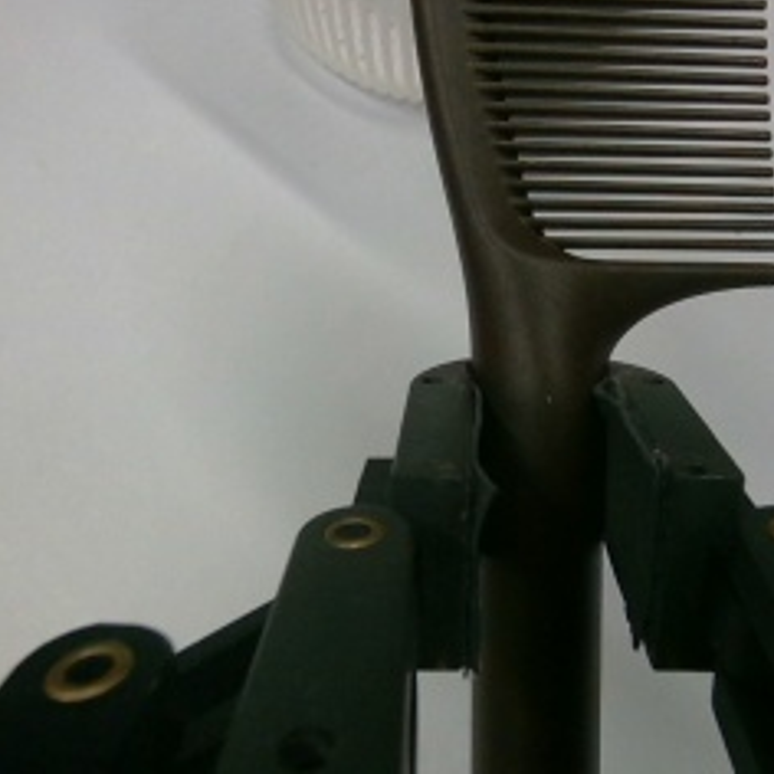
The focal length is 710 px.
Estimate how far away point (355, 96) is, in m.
0.252
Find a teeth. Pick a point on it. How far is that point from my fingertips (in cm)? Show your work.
Where the fingertips would meet: at (533, 434), depth ≈ 11.2 cm
Teeth: at (621, 77), depth ≈ 8.3 cm
Forward = object depth − fingertip depth = 8.3 − 11.2 = -2.9 cm
Right of the fingertips ≈ 0.8 cm
Down from the fingertips ≈ -4.4 cm
Distance = √(forward² + right² + down²) = √((-2.9)² + 0.8² + (-4.4)²) = 5.3 cm
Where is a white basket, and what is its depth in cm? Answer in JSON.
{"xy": [349, 21], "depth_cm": 22.2}
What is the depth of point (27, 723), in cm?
5.3
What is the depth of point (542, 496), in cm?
8.7
